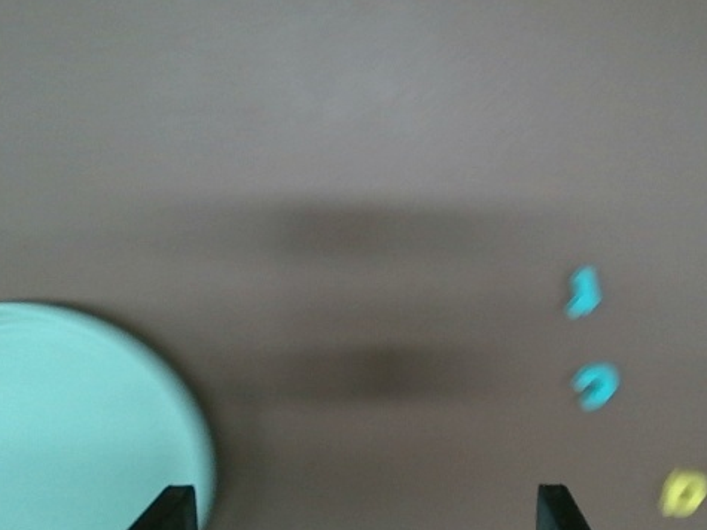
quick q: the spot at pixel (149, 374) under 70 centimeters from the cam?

Yes.

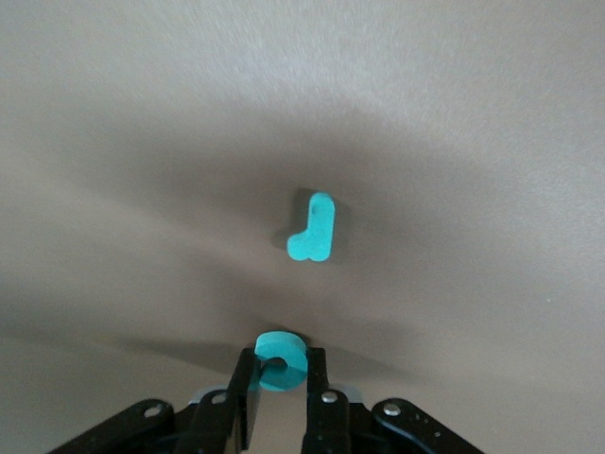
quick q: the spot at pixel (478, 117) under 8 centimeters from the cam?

No.

